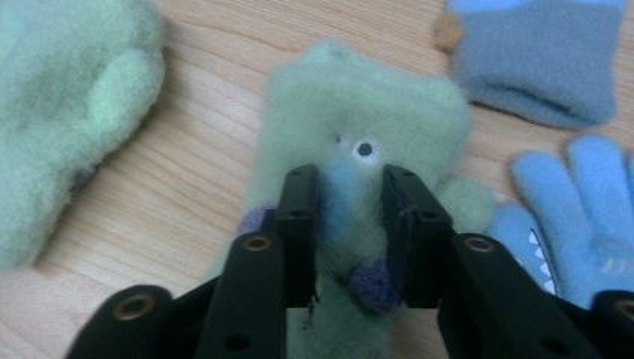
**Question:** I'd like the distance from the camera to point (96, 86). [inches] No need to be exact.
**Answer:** 4 in

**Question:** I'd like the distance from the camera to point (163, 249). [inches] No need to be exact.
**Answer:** 4 in

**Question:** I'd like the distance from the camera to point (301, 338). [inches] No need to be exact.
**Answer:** 3 in

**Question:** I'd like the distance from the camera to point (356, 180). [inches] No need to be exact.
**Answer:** 4 in

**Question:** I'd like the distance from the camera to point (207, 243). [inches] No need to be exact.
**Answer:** 5 in

